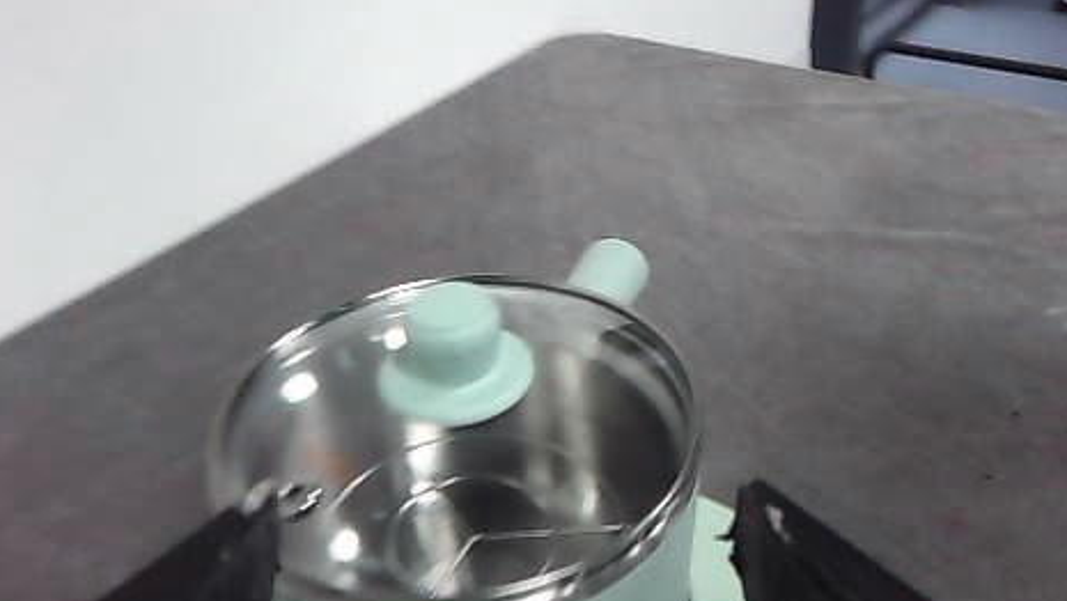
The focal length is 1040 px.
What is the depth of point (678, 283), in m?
0.651
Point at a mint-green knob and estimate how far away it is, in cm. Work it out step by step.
Pixel: (462, 370)
Edge pixels: (436, 421), (490, 295)
Size in pixels = sqrt((490 - 436)**2 + (421 - 295)**2) = 137 px
True size ~ 4.2 cm
Depth = focal length * true size / size in pixels = 1040 * 4.2 / 137 = 31.9 cm
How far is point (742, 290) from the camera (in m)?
0.641
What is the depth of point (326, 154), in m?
0.827
